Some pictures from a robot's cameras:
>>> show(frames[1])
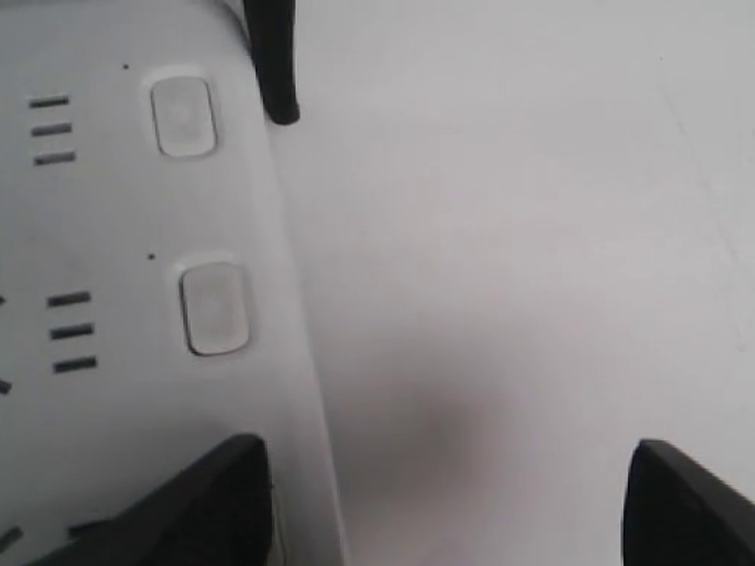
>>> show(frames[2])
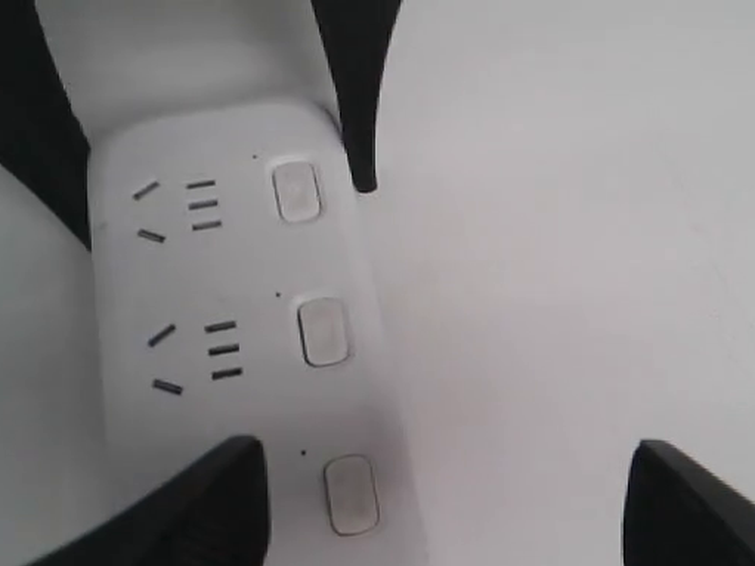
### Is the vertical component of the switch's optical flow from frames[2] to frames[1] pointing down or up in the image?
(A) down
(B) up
(A) down

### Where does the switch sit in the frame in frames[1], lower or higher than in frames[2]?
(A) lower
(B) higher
(A) lower

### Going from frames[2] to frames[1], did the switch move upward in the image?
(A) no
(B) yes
(A) no

